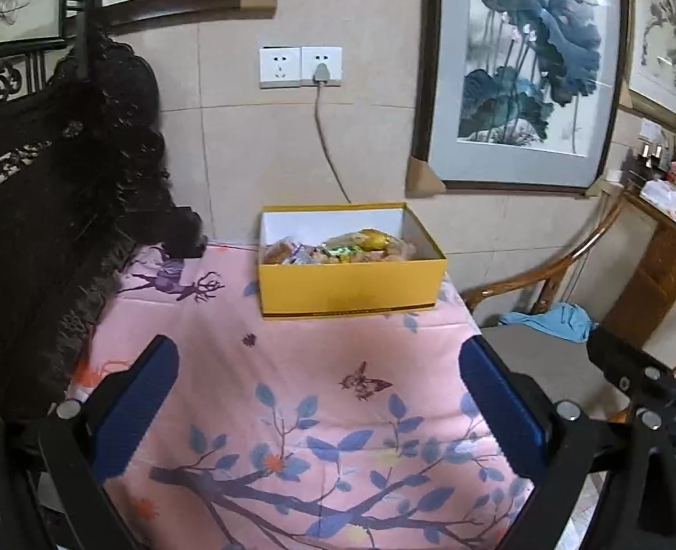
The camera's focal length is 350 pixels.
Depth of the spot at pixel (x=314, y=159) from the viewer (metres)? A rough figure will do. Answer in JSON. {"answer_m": 0.73}
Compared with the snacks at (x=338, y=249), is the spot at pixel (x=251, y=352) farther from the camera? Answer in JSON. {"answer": false}
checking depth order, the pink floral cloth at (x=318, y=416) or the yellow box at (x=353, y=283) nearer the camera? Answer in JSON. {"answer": "pink floral cloth"}
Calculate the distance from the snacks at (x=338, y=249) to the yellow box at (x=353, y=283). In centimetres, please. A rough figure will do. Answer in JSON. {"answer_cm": 17}
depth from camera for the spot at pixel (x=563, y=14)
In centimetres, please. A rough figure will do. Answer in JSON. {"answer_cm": 54}
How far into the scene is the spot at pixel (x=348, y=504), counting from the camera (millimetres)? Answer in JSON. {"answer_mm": 353}
